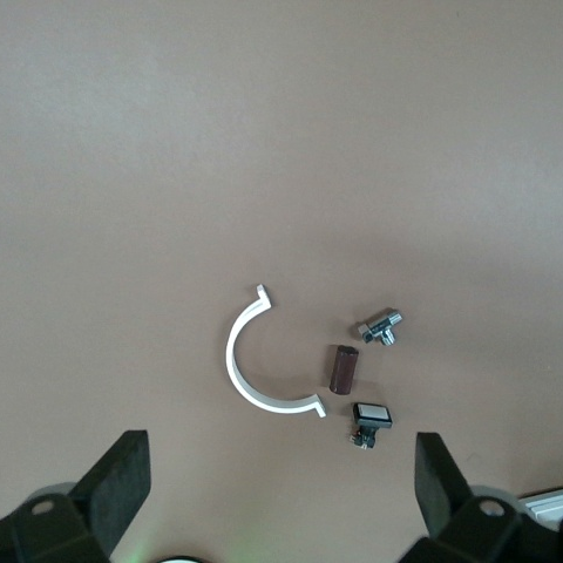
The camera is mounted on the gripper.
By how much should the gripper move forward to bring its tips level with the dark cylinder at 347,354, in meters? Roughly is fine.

About 0.43m along the axis.

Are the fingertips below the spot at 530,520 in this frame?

No.

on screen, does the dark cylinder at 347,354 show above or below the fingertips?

In the 2D image, the dark cylinder at 347,354 is above the fingertips.

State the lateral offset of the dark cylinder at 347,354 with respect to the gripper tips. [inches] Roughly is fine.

Something like 2in right.

